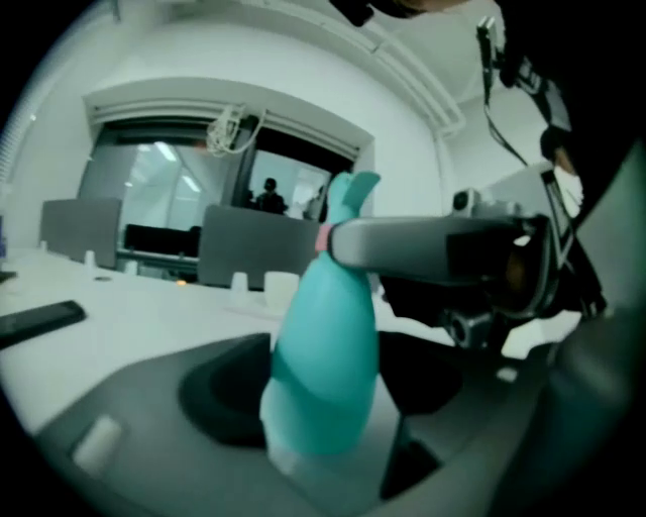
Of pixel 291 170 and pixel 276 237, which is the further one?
pixel 291 170

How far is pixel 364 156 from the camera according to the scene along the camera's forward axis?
3.044ft

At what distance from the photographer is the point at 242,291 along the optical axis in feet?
1.35

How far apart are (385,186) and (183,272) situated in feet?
5.29

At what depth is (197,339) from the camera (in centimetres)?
16.0

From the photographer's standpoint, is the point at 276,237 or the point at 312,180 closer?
the point at 276,237

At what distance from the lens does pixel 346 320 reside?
0.07 meters

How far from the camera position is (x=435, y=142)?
4.495 feet

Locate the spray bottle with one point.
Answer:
(324, 342)

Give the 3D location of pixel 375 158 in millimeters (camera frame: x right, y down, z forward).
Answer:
(326, -654, 849)

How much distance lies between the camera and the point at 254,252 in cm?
43.3

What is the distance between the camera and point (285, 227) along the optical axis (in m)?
0.46

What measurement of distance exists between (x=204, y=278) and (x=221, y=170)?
34.93 inches

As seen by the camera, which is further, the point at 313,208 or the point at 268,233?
the point at 313,208

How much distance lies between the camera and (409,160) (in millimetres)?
1046

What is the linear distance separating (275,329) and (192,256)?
122.5 centimetres

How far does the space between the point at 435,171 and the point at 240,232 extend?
1.93 m

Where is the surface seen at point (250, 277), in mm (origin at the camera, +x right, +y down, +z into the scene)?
(-226, 54, 432)
